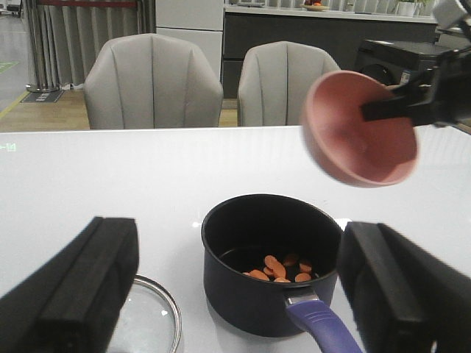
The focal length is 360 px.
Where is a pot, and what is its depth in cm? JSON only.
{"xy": [247, 228], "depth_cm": 51.5}
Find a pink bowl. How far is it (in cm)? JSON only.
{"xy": [363, 154], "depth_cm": 42.8}
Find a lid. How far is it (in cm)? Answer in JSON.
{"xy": [149, 321], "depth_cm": 40.9}
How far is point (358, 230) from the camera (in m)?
0.100
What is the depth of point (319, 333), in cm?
29.1
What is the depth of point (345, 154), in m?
0.424
